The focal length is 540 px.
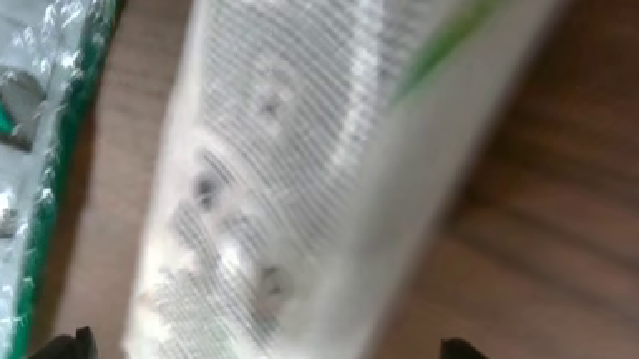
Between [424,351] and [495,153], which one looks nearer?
[495,153]

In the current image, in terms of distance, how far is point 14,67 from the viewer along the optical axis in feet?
0.453

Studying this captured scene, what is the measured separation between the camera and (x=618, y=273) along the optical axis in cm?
10.9

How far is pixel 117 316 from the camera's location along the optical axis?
18.1 cm

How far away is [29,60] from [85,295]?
0.088 meters

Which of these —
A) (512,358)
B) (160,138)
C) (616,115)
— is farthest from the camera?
(160,138)

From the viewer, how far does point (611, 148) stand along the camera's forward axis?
0.335 ft

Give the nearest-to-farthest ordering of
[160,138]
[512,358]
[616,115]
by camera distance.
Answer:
[616,115] → [512,358] → [160,138]

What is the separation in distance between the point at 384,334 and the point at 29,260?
0.396 ft

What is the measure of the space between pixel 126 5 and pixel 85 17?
0.011 meters

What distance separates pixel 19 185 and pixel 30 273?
38mm

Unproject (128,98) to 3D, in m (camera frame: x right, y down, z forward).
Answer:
(-0.054, -0.023, 0.146)

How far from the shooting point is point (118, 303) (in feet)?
0.585

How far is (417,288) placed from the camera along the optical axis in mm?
128

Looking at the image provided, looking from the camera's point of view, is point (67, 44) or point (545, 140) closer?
point (545, 140)

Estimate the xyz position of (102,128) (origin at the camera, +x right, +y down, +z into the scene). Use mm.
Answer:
(-65, -15, 155)

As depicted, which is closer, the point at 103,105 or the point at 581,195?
the point at 581,195

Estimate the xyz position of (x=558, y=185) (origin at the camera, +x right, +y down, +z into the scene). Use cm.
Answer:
(4.5, 0.1, 10.8)

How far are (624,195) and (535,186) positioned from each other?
0.048 feet

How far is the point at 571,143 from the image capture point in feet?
0.342

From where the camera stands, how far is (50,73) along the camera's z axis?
13.9cm

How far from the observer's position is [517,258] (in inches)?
4.56

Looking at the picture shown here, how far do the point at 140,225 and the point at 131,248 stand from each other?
1.0 centimetres
